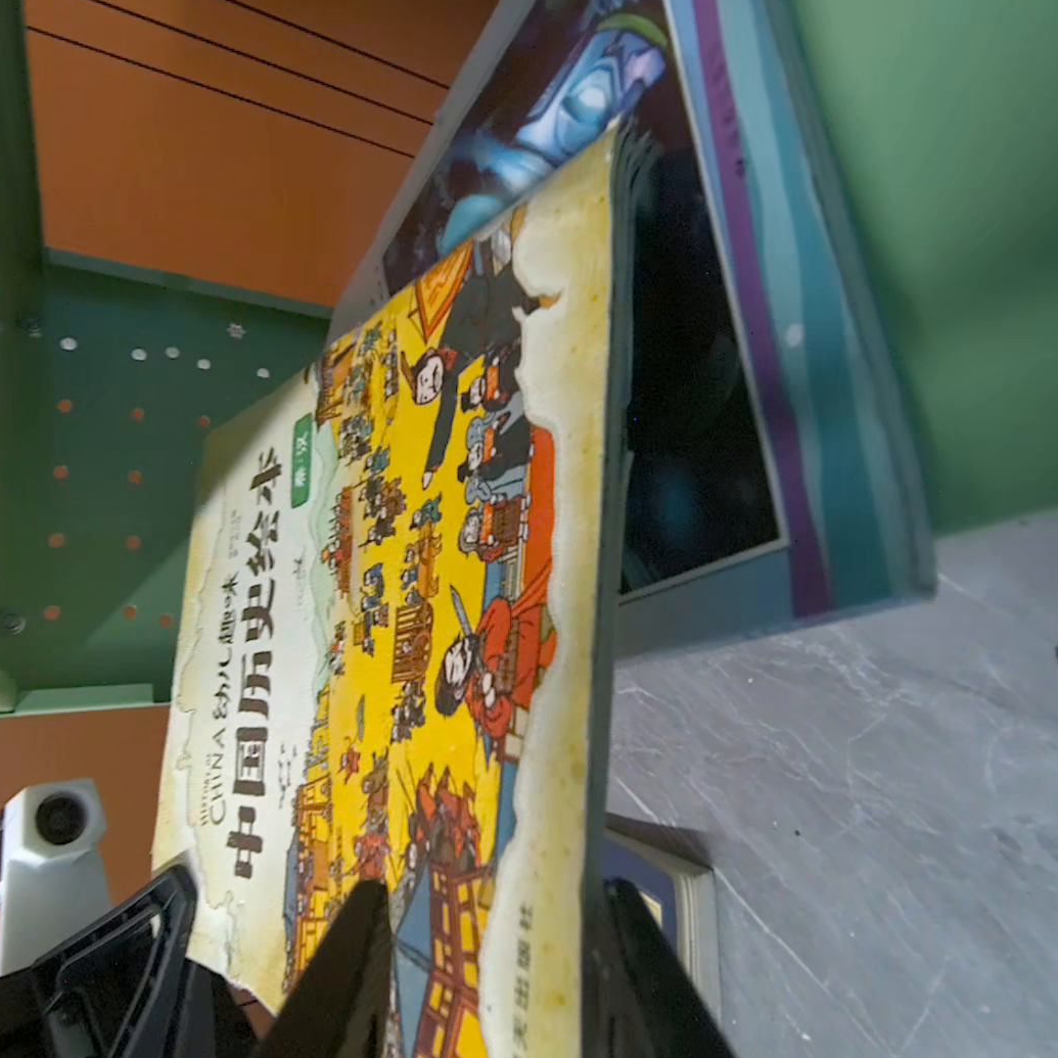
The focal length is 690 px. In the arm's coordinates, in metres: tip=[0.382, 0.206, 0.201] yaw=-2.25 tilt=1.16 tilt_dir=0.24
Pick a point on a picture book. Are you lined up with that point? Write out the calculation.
Picture book: at (385, 737)
Spot straight below the gripper: (555, 904)
Error right in the picture ≈ -0.063 m
Error up in the picture ≈ 0.014 m
Picture right, in the arm's axes = (cos(yaw), sin(yaw)) = (cos(-2.25), sin(-2.25)) = (-0.628, -0.778)
Picture up, in the arm's axes = (-sin(yaw), cos(yaw)) = (0.778, -0.628)
Move = error right * picture right + error up * picture up = -0.063 * (-0.628, -0.778) + 0.014 * (0.778, -0.628) = (0.050, 0.040) m
New position = tip + move = (0.382, 0.206) + (0.050, 0.040) = (0.432, 0.246) m
Length of the move = sqrt(0.050^2 + 0.040^2) = 0.064 m
Lined up (within 0.02 m)? 0.064 >= 0.02, so no
